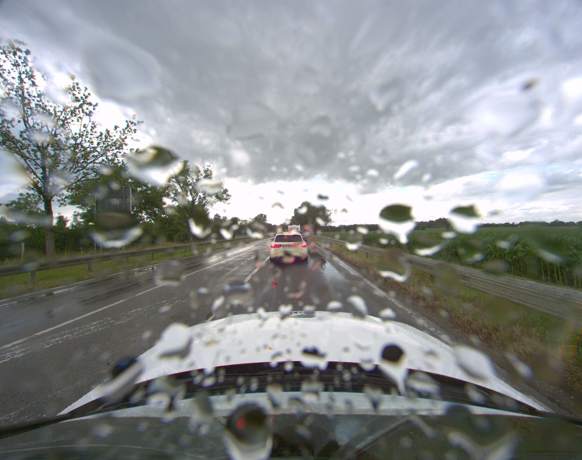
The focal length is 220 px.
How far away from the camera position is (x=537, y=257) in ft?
31.0

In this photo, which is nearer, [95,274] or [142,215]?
[95,274]

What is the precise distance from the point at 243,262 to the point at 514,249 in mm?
13156

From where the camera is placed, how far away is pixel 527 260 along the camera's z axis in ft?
32.6

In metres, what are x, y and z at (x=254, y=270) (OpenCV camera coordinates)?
(-1.60, 1.61, 8.54)

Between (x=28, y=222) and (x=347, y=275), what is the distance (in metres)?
34.6

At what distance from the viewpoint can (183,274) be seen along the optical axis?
320 inches

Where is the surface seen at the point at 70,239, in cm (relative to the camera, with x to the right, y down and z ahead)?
(-2721, 134, 2642)

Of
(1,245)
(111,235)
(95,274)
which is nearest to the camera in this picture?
(95,274)

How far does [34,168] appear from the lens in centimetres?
1372

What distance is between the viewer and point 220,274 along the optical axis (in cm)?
779

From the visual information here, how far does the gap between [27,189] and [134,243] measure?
23.9 m

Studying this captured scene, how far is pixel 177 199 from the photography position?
25986 mm

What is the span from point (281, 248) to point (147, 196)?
2934 cm

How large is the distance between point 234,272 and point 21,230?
30.5 metres

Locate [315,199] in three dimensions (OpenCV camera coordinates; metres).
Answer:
(6.32, -9.07, 68.42)

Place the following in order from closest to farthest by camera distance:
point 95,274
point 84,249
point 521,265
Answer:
point 95,274 < point 521,265 < point 84,249

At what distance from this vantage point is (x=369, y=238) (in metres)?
31.6

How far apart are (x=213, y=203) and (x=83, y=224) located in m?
19.4

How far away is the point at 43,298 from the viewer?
290 inches

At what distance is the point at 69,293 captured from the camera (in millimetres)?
8059

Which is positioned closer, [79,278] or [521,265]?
[79,278]

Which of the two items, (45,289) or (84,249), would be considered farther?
(84,249)
